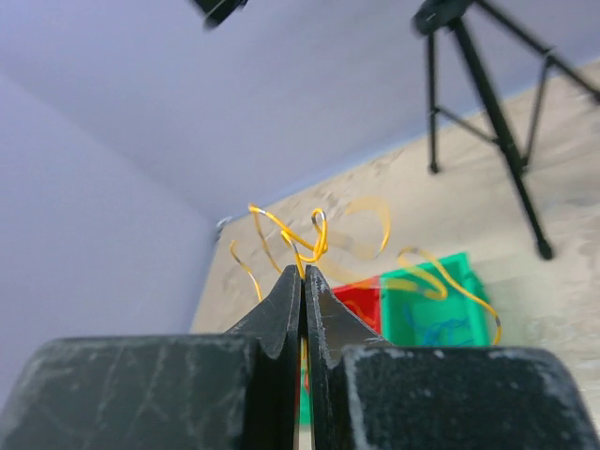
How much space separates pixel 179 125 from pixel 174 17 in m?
0.246

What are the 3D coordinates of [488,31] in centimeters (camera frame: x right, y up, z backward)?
(30.0, 33.0, -60.3)

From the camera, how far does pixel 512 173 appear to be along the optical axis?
423 millimetres

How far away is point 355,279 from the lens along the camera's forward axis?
64.6cm

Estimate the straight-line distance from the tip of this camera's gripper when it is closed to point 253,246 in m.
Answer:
0.777

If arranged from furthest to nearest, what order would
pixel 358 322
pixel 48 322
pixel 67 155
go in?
pixel 67 155, pixel 48 322, pixel 358 322

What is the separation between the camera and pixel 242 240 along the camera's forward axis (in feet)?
3.160

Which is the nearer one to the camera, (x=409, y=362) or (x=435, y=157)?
(x=409, y=362)

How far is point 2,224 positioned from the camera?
2.321ft

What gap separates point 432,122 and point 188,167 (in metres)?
0.639

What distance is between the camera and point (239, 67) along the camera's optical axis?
2.350 feet

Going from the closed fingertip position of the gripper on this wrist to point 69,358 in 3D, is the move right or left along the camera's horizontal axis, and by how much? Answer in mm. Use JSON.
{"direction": "left", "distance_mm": 20}

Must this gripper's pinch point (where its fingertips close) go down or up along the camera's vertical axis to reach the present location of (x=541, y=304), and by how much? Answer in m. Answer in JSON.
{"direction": "down", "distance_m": 0.071}

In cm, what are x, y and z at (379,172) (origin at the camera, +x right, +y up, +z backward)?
(14.8, 12.0, -76.0)

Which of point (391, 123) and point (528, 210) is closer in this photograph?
point (528, 210)

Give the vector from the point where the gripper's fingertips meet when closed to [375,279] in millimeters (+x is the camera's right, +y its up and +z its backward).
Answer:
(97, -51, -368)

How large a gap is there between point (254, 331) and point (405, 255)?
0.552 meters

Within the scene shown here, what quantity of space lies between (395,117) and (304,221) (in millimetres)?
293

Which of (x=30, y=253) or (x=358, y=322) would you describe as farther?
(x=30, y=253)

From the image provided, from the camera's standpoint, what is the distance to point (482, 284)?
49.8 centimetres

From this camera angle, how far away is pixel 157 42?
2.288ft

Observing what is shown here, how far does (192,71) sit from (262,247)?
40.9 cm

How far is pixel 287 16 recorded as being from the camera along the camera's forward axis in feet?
2.065

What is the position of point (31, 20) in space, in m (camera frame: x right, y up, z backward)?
(-0.524, 0.399, -0.693)

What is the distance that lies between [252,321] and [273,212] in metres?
0.855

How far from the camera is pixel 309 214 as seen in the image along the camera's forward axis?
0.833 metres

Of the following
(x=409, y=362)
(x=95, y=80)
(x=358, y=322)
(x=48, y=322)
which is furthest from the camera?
(x=95, y=80)
